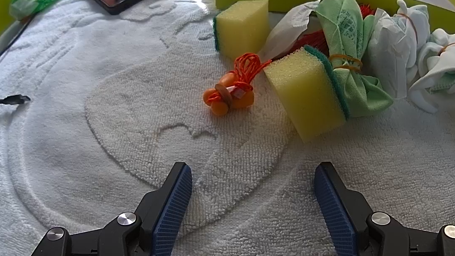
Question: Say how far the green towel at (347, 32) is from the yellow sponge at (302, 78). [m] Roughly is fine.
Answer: 0.06 m

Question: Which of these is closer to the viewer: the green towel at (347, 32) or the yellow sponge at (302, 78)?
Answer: The yellow sponge

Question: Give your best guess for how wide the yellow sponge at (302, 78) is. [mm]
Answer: 26 mm

